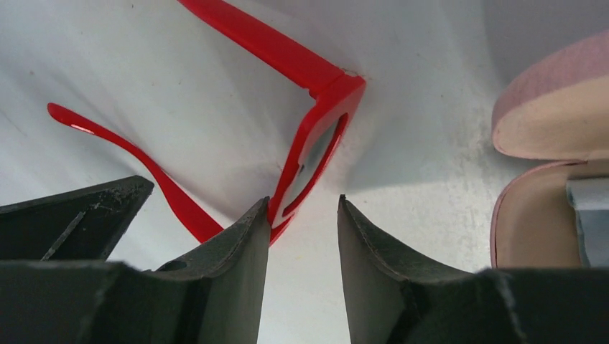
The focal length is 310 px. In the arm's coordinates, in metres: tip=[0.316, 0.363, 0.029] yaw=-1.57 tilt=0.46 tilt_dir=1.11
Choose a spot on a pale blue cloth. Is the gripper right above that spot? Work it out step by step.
Pale blue cloth: at (587, 190)
Spot straight below the gripper: (306, 202)
Error right in the picture ≈ 0.093 m
Error up in the picture ≈ 0.045 m
Picture right, in the arm's axes = (cos(yaw), sin(yaw)) = (cos(-1.57), sin(-1.57)) = (0.001, -1.000)
Picture up, in the arm's axes = (-sin(yaw), cos(yaw)) = (1.000, 0.001)
Move = error right * picture right + error up * picture up = 0.093 * (0.001, -1.000) + 0.045 * (1.000, 0.001) = (0.045, -0.093) m
Goal = tip + move = (0.316, 0.363) + (0.045, -0.093) = (0.361, 0.270) m
Length of the move = sqrt(0.045^2 + (-0.093)^2) = 0.103 m
Lined up (within 0.02 m)? 0.103 >= 0.02, so no
